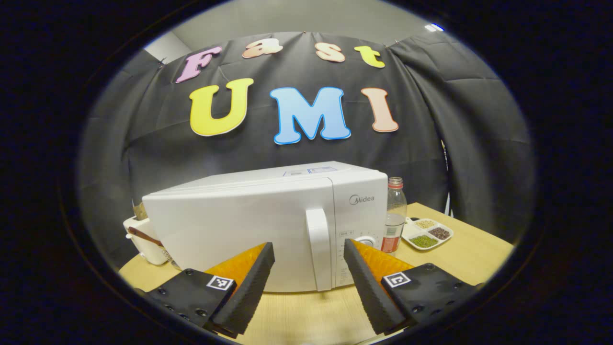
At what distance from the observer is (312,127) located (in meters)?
0.70

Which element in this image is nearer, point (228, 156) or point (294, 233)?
point (294, 233)

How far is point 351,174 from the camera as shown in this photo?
0.21 m

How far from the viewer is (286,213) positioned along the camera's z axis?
0.641 ft

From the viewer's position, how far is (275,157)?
675mm

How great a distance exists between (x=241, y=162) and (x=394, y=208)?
0.61m

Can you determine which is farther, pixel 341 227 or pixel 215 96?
pixel 215 96

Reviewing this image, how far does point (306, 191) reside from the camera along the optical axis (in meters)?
0.19

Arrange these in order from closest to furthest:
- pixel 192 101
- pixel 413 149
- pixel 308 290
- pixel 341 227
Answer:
pixel 341 227
pixel 308 290
pixel 192 101
pixel 413 149

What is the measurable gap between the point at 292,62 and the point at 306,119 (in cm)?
43.8

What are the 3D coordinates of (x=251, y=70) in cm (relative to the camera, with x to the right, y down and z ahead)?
(-29.3, -64.5, 61.3)

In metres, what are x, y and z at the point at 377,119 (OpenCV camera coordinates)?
(0.401, -0.348, 0.735)

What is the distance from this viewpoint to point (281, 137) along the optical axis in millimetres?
672

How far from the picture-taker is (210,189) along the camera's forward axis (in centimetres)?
19.9

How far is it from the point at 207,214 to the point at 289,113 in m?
0.63

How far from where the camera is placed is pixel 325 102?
69.9 centimetres

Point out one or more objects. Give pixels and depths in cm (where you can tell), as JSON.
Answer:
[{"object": "white microwave oven", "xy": [230, 230], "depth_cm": 19.1}, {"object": "wooden table", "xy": [479, 251]}, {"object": "white pot", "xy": [152, 253]}, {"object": "red label", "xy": [390, 245], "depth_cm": 29.4}]

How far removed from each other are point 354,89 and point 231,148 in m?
0.76
